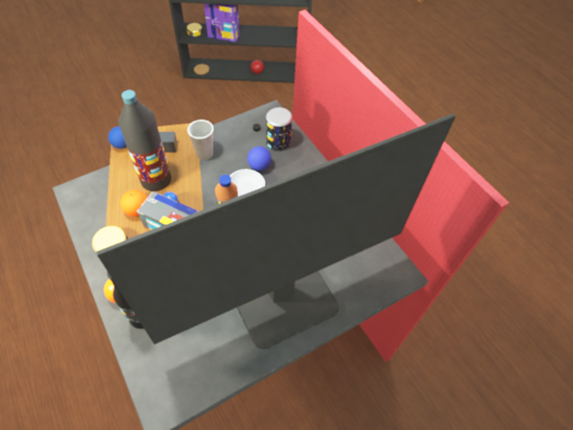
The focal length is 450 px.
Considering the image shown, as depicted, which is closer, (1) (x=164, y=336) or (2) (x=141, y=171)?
(1) (x=164, y=336)

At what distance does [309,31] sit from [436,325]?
1.278m

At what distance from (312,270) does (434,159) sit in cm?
35.0

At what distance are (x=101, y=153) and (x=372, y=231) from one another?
71.81 inches

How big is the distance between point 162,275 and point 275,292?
0.363m

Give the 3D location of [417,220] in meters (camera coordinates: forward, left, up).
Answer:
(1.202, -0.342, -0.015)

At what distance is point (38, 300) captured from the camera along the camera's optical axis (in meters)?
1.890

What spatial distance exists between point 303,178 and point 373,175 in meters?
0.160

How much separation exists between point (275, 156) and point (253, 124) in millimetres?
149

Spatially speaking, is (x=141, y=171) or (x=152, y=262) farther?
(x=141, y=171)

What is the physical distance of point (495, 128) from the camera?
2549 mm

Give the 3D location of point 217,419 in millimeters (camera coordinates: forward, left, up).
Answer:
(1662, 256, -753)

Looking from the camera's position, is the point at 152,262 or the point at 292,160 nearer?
the point at 152,262

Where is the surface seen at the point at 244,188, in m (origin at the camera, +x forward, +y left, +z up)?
(1.271, 0.117, 0.074)

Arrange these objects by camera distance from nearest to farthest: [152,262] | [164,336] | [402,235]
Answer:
[152,262], [164,336], [402,235]

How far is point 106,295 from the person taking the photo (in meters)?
1.037

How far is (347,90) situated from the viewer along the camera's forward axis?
1.232 meters

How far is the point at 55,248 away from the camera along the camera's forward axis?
2.032 m

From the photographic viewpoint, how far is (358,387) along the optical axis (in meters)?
1.749

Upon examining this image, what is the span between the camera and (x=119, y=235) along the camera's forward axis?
44.69 inches

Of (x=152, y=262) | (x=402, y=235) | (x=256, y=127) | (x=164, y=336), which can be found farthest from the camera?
(x=256, y=127)

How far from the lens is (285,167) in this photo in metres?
1.324

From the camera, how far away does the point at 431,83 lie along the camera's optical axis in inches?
107.97
